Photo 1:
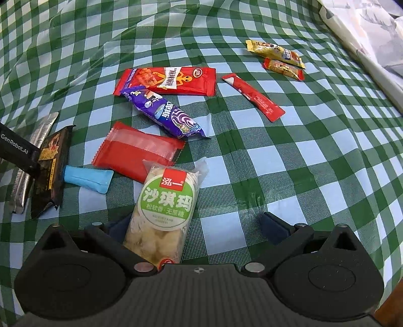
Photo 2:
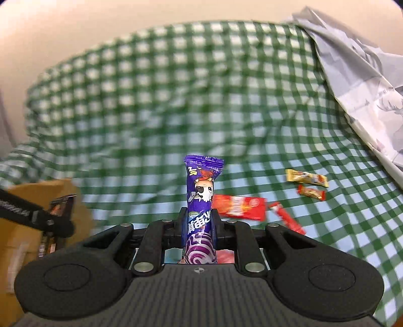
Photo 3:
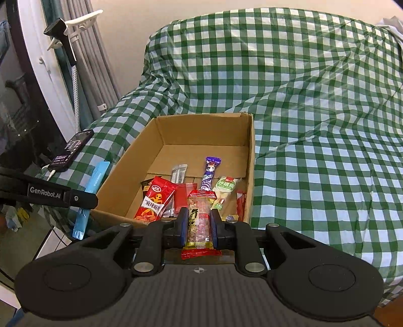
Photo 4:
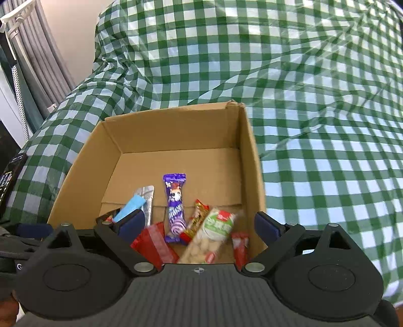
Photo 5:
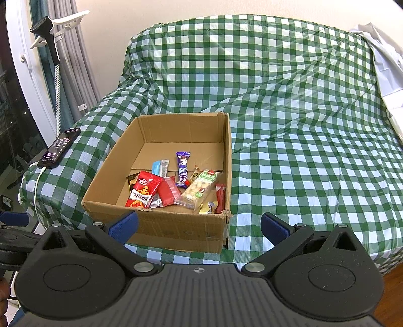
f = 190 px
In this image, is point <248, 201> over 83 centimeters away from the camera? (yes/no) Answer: No
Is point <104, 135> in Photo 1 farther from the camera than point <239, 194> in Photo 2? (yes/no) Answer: No
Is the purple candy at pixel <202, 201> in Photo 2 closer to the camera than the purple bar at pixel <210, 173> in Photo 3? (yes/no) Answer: Yes
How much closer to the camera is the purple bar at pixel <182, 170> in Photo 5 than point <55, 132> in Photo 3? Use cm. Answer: 47.5
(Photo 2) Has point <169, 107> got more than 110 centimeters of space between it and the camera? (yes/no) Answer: No
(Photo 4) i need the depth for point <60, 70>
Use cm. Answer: 64.7
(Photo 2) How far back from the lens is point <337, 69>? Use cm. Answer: 48.6
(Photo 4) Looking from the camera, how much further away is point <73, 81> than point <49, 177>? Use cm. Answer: 49.6
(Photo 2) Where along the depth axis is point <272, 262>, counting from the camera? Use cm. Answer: 7.1
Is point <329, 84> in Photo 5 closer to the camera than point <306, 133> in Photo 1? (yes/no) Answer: No
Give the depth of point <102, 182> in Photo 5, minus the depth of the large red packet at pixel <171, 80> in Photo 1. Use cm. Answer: 14.3
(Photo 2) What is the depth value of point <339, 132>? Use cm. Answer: 54.7
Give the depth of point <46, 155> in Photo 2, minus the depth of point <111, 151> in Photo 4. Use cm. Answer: 15.9
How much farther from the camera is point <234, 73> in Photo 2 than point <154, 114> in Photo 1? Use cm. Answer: 32.3
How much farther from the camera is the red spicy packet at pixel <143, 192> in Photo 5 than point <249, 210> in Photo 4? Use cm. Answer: 15.5
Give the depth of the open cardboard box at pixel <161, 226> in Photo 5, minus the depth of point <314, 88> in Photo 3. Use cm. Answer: -21.6
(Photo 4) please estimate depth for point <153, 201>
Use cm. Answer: 31.3
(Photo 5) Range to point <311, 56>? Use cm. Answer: 57.3
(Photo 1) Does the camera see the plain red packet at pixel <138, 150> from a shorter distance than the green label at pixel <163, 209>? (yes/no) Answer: No
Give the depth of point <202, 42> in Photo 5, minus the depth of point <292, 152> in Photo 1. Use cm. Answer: 46.4
